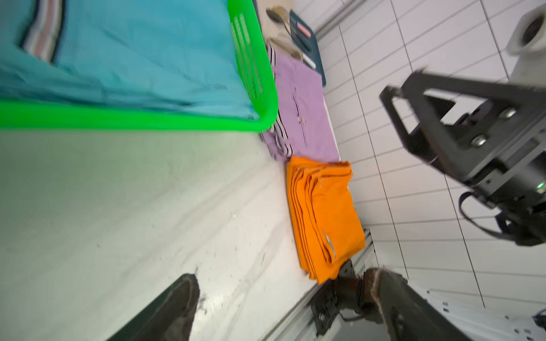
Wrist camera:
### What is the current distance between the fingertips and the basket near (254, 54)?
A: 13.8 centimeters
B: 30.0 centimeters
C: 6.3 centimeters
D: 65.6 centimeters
B: 30.0 centimeters

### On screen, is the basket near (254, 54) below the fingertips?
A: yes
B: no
B: no

